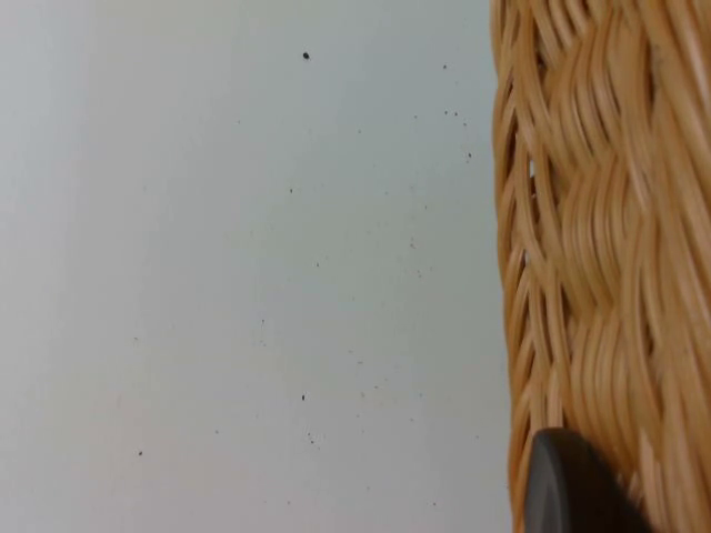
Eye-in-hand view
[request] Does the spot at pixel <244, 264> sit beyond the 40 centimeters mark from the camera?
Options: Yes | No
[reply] No
